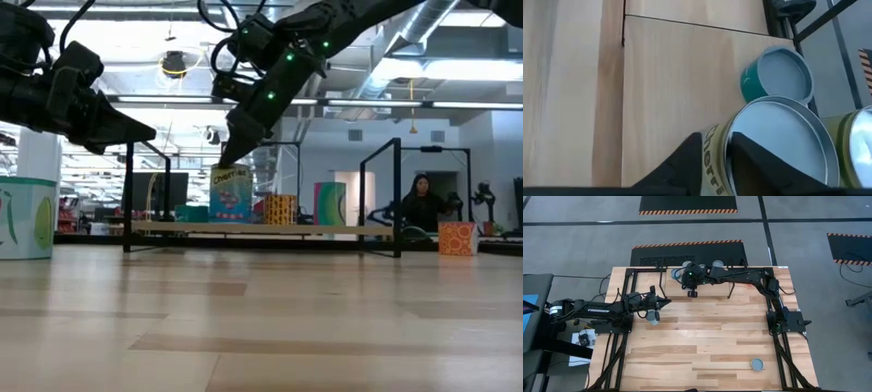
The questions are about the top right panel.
[request] What's the as-the-crow-flies distance from the surface at <814, 156> to the teal can at <778, 78>, in inches?
[reply] That's roughly 4 inches.
[request] how far the surface at <595, 160> from the surface at <830, 87>
Give it in inches.
[reply] I'd say 57 inches.
[request] is the teal can at <778, 78> further away than 7 inches from cam
[reply] Yes.
[request] the surface at <744, 182> or the surface at <595, 160> nearer to camera
[reply] The surface at <744, 182>, by the look of it.
[request] Could you estimate how far the surface at <715, 193> is from the camera, in inches?
[reply] Depth: 4 inches.
